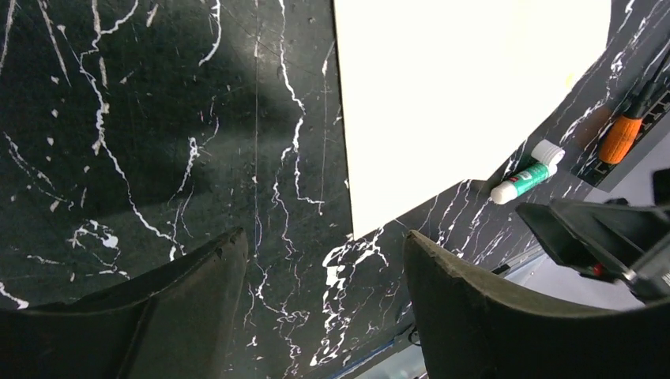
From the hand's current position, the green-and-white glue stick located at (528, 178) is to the right.
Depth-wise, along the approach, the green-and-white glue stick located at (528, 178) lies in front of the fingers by 14.4 cm.
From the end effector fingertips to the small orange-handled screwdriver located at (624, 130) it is 44.3 cm.
